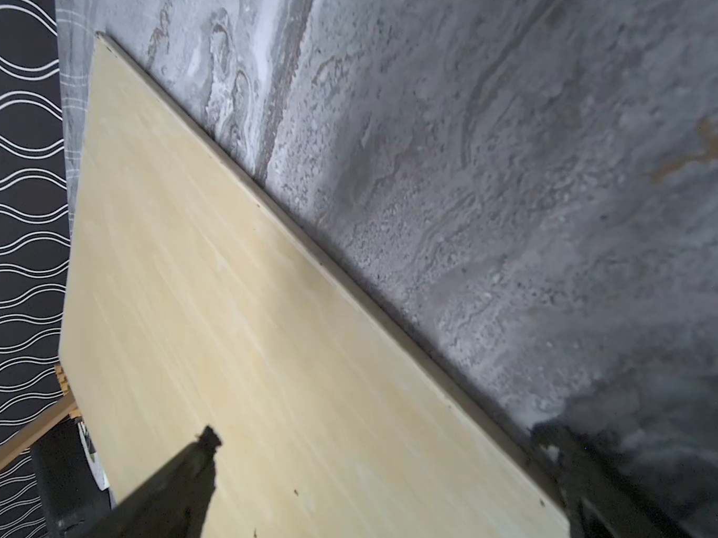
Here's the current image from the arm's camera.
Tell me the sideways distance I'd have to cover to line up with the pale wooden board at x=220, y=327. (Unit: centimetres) Left: 8.6 cm.
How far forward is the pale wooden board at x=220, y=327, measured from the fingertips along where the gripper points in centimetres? 8.4 cm.
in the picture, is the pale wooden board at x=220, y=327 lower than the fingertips No.
